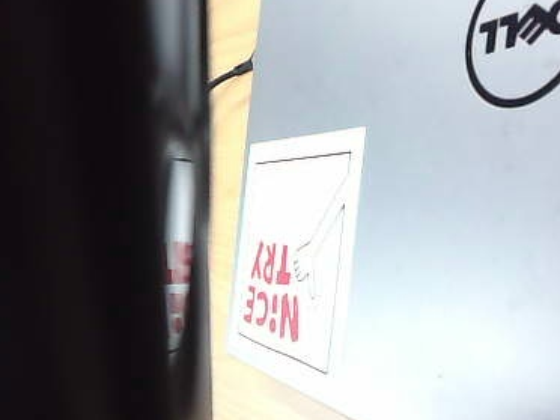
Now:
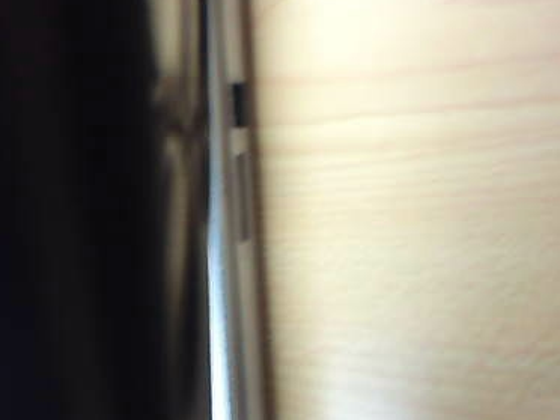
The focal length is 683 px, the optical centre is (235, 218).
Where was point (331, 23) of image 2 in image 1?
out of view
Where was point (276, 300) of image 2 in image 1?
out of view
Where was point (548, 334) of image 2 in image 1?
out of view
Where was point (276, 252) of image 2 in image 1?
out of view
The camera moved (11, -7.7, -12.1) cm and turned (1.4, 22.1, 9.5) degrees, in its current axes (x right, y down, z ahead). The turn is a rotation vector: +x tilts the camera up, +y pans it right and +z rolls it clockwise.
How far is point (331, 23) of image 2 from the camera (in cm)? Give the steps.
Same point in image 1: out of view, so can't triangulate
Depth ≈ 19.3 cm
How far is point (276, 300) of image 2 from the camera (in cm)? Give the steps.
Same point in image 1: out of view, so can't triangulate
Depth ≈ 20.5 cm
